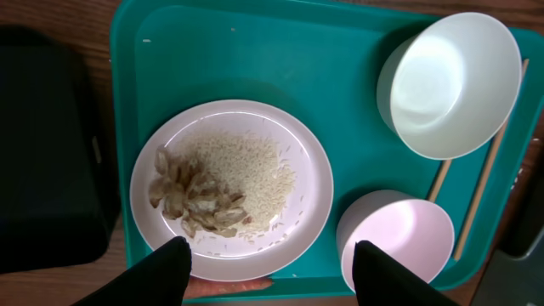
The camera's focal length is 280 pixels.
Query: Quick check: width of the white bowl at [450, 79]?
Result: 4.7 in
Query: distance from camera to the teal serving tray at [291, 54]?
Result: 9.5 in
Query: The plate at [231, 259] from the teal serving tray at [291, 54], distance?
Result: 8.4 in
